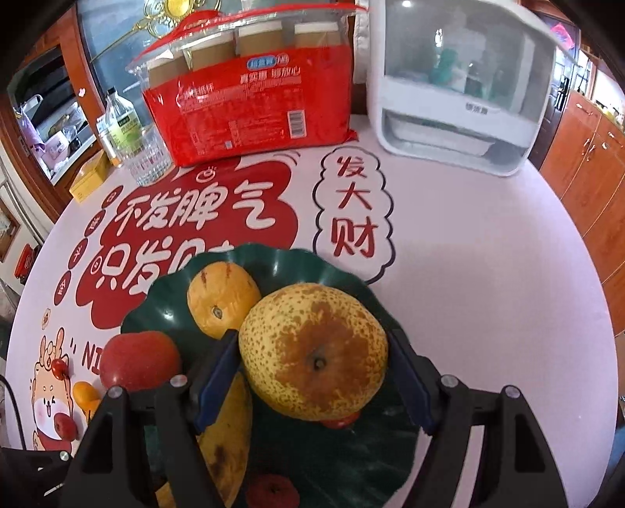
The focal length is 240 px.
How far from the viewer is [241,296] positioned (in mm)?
142

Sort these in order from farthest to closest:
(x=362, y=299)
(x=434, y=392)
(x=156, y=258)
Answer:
(x=156, y=258)
(x=362, y=299)
(x=434, y=392)

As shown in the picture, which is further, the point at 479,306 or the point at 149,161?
the point at 149,161

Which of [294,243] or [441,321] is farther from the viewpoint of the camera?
[294,243]

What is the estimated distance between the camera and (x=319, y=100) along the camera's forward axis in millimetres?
247

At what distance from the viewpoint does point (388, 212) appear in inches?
9.22

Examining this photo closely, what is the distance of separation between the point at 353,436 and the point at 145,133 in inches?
21.54

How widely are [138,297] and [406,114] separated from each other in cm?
36.4

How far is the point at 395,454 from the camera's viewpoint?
0.102 metres

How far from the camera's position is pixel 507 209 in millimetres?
230

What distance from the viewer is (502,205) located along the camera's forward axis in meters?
0.234

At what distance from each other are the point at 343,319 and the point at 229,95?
0.962 ft

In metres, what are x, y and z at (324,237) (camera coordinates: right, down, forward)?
(0.010, -0.030, 0.222)

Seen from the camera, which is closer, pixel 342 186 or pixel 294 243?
pixel 294 243

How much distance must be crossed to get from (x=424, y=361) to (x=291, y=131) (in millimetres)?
308

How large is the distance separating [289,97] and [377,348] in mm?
291

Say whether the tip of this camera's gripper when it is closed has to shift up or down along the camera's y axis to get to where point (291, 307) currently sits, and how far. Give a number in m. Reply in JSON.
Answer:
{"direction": "up", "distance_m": 0.021}

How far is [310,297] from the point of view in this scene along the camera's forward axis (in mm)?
98

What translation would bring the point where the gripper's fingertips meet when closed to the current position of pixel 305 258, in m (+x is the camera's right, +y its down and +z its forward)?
(-0.007, -0.045, 0.048)

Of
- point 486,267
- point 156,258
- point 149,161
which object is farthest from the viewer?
point 149,161

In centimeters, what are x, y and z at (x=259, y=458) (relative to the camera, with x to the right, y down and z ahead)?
(-3.5, 12.4, 11.7)

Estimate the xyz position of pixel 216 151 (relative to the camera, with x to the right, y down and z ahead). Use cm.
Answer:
(-14.2, -17.2, 29.7)

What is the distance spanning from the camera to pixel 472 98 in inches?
6.91

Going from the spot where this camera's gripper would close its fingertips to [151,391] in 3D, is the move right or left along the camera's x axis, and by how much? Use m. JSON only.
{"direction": "left", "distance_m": 0.062}

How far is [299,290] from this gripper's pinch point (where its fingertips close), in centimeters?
3.9

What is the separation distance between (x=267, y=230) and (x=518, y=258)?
27.7cm

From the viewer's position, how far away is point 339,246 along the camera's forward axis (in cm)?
21.5
